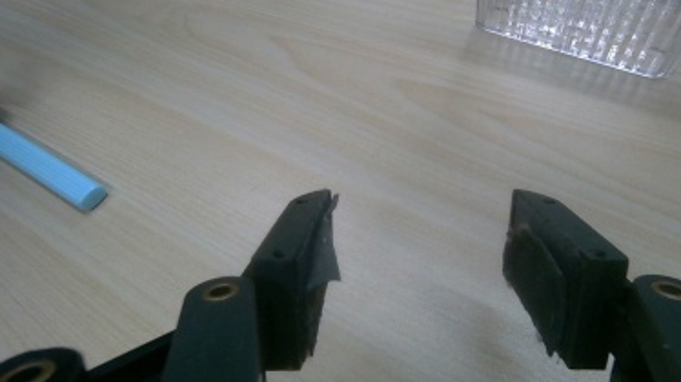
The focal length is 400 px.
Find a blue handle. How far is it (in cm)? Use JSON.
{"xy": [24, 155], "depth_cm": 18.9}
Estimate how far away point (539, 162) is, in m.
0.166
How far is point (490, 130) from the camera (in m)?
0.178
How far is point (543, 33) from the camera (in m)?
0.196
